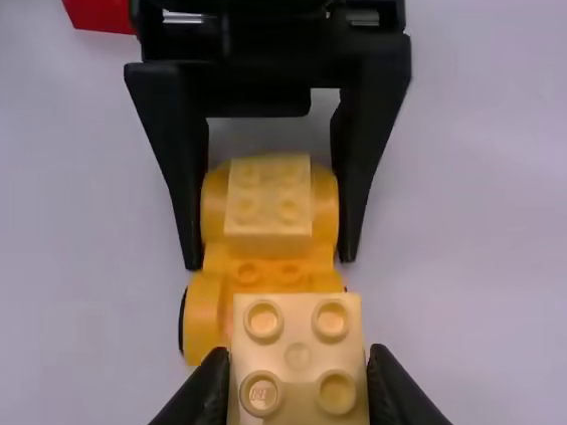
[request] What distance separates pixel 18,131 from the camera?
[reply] Pixel 18,131 sits about 22 centimetres away.
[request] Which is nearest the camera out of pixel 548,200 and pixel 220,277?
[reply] Pretty sure it's pixel 220,277.
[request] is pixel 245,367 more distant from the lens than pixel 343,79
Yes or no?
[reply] No
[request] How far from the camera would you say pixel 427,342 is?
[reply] The depth is 16 centimetres.
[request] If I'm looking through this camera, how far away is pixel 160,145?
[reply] Its depth is about 14 centimetres.
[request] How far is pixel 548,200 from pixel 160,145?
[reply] 19 centimetres or so.
